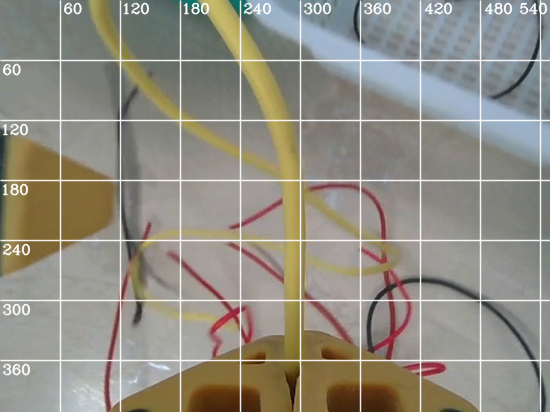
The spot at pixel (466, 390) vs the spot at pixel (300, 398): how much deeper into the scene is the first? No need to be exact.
229 mm.
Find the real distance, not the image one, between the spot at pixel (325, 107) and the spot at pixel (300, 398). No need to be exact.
307 mm.
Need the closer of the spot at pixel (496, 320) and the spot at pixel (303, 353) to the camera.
The spot at pixel (303, 353).
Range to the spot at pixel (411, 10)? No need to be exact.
356 mm.
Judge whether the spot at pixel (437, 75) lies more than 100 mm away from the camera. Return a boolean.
True
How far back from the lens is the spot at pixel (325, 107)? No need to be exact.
355 mm.
